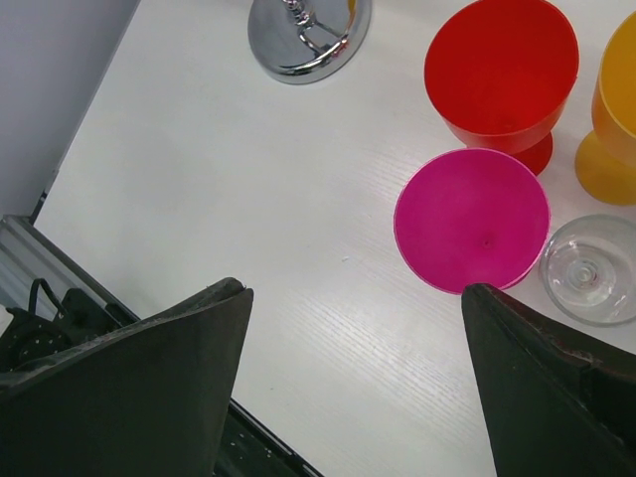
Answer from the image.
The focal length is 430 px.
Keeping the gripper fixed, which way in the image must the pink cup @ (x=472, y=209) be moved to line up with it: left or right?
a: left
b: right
a
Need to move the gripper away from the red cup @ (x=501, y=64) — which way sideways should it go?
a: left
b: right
a
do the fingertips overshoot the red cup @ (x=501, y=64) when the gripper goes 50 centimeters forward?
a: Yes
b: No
a
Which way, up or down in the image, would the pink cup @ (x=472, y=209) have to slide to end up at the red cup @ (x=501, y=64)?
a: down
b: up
b
